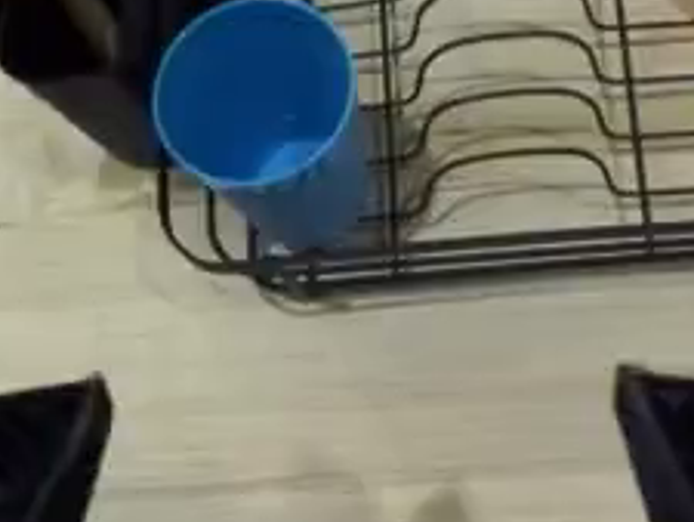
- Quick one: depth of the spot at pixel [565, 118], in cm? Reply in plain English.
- The spot at pixel [565, 118] sits 52.0 cm from the camera.
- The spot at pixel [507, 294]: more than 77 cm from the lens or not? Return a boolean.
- false
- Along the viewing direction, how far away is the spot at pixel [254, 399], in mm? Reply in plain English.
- Seen from the camera, the spot at pixel [254, 399] lies at a depth of 502 mm.
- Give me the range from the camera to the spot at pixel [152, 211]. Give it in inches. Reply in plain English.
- The spot at pixel [152, 211] sits 21.2 in from the camera.
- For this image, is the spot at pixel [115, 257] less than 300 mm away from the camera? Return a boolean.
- false
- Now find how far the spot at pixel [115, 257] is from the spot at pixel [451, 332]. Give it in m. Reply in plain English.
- Between the spot at pixel [451, 332] and the spot at pixel [115, 257], the distance is 0.162 m.
